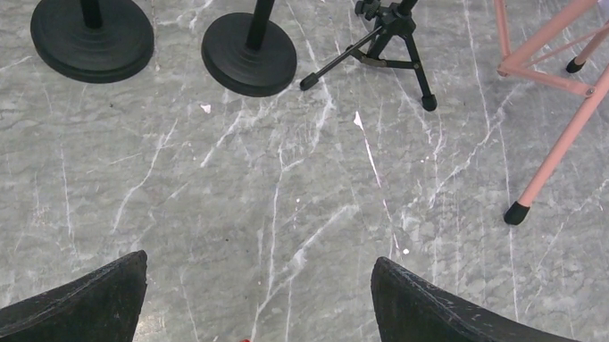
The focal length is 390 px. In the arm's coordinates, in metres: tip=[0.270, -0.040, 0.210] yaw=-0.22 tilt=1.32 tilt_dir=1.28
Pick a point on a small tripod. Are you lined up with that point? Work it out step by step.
Small tripod: pixel (394, 24)
Spot straight below the gripper: (203, 330)
Error right in the image ≈ 0.166 m
Error up in the image ≈ 0.316 m
Image right, in the arm's axes = (cos(yaw), sin(yaw)) = (cos(-0.22), sin(-0.22)) = (0.976, -0.218)
Image up, in the arm's axes = (-sin(yaw), cos(yaw)) = (0.218, 0.976)
Move = error right × image right + error up × image up = 0.166 × (0.976, -0.218) + 0.316 × (0.218, 0.976) = (0.231, 0.272) m
New position = tip + move = (0.270, -0.040) + (0.231, 0.272) = (0.501, 0.232) m
Length of the move = √(0.231² + 0.272²) = 0.357 m
Lined up (within 0.02 m)? 0.357 ≥ 0.02, so no
